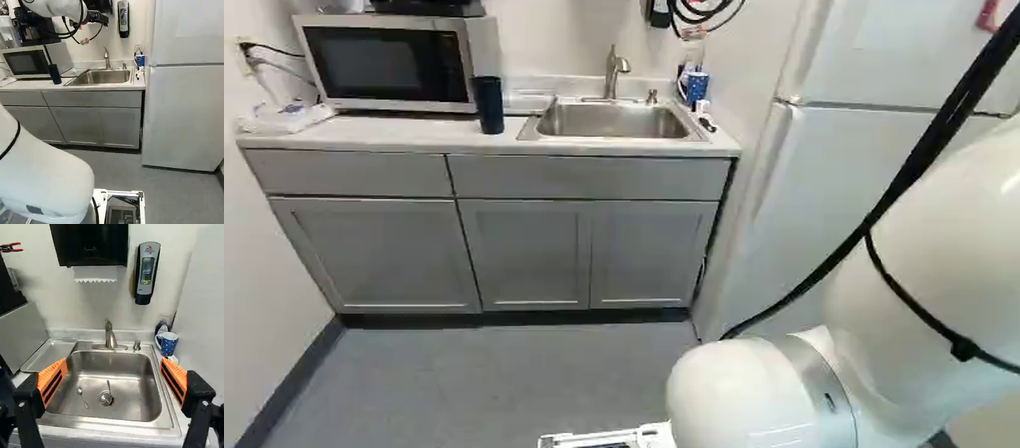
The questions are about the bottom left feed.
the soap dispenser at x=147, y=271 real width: 110 millimetres
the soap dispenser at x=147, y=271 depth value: 600 millimetres
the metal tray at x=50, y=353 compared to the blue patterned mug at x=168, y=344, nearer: The blue patterned mug
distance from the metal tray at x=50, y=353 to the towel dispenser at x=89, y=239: 697 millimetres
